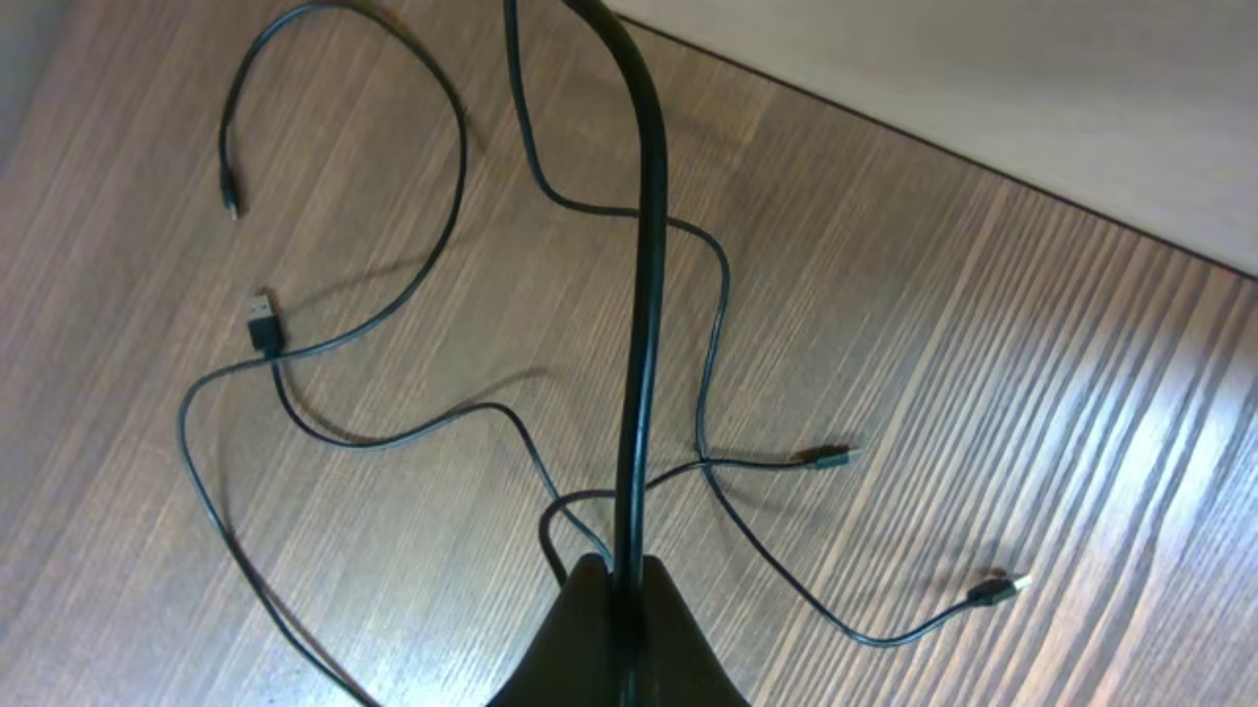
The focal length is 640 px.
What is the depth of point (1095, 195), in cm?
28.8
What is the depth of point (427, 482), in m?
0.34
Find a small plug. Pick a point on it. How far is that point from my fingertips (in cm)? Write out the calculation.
Where the fingertips would meet: pixel (621, 585), depth ~ 9.5 cm
Small plug: pixel (264, 321), depth ~ 34.1 cm
Forward = object depth - fingertip depth = 34.1 - 9.5 = 24.6 cm
Right of the fingertips ~ -19.2 cm
Down from the fingertips ~ -5.1 cm
Straight-line distance = sqrt(forward**2 + right**2 + down**2) = sqrt(24.6**2 + (-19.2)**2 + (-5.1)**2) = 31.6 cm
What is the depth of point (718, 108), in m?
0.32
